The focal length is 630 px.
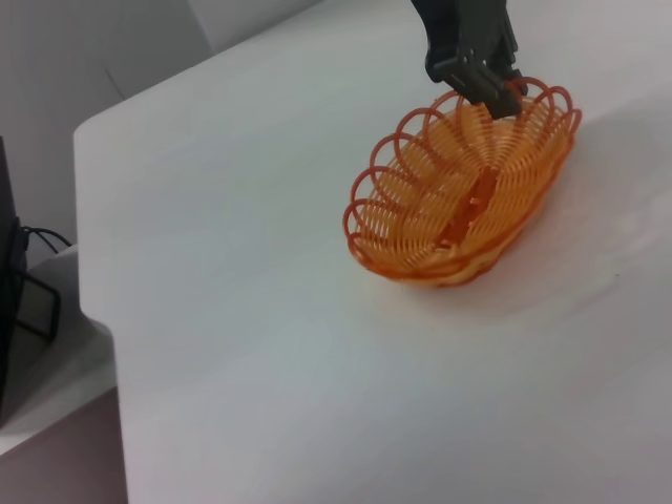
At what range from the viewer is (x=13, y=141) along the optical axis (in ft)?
4.49

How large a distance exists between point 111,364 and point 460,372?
0.52 meters

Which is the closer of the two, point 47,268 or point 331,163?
point 331,163

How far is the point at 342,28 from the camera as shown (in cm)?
74.1

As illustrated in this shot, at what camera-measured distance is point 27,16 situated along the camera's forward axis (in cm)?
124.3

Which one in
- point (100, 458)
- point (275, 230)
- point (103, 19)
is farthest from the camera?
point (103, 19)

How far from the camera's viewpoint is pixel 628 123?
0.47 m

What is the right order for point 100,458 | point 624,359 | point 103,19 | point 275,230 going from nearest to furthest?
point 624,359 < point 275,230 < point 100,458 < point 103,19

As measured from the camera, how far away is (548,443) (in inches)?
12.82

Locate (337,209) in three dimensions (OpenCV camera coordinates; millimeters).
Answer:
(-4, -35, 508)

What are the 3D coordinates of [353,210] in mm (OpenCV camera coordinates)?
(7, -31, 458)

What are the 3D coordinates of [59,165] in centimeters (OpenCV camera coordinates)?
(-63.2, -19.7, 143.0)

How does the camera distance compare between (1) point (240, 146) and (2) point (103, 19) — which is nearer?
(1) point (240, 146)

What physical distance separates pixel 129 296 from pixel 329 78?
0.31 meters

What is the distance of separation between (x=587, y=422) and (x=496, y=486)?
57 millimetres

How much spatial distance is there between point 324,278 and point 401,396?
0.12 metres

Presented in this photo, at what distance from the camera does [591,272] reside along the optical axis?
38.9 centimetres

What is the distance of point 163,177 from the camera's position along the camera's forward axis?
24.97 inches

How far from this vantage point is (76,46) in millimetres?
1302

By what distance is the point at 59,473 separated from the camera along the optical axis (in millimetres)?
763

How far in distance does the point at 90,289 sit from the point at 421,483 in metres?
0.34

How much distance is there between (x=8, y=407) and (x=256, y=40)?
0.54m
